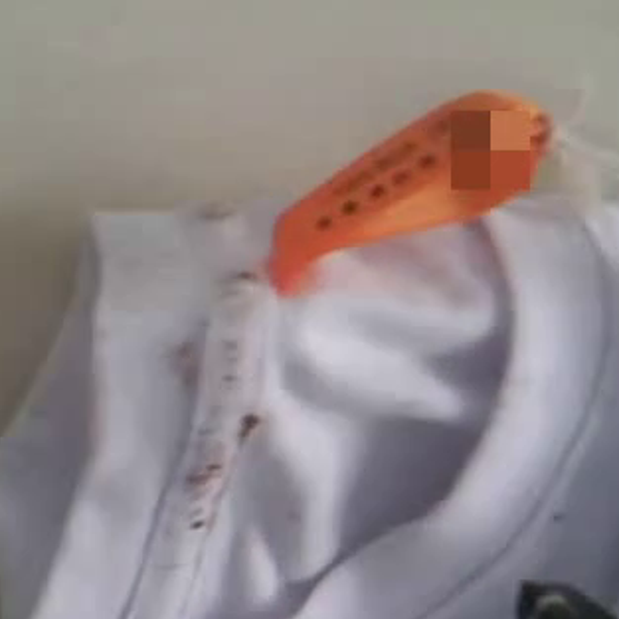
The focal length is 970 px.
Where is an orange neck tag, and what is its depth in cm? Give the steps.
Pixel: (416, 182)
Edges: (269, 256), (545, 118)
Size in pixels = √((545 - 269)² + (256 - 118)²) = 309 px
Real size ≈ 4.9 cm
Distance = focal length · real size / size in pixels = 970 · 4.9 / 309 = 15.4 cm
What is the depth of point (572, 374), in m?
0.16
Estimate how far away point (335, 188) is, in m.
0.15
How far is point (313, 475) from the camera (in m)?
0.17
